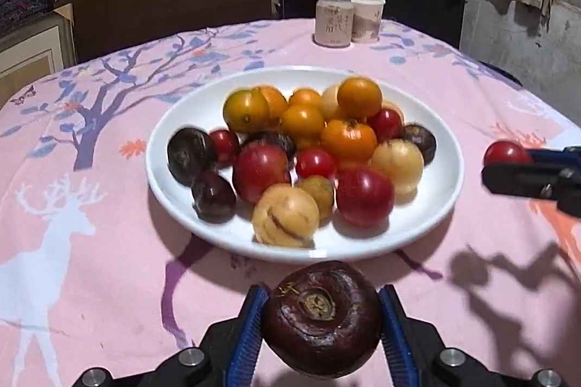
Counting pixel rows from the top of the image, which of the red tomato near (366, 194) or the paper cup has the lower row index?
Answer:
the paper cup
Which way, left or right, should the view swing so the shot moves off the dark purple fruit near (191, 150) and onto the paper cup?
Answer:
right
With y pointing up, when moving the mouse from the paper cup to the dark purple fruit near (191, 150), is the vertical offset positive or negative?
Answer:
negative
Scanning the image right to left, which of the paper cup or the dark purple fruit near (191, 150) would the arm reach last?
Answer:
the dark purple fruit
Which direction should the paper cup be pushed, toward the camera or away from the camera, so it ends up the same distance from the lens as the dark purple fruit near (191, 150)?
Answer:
toward the camera
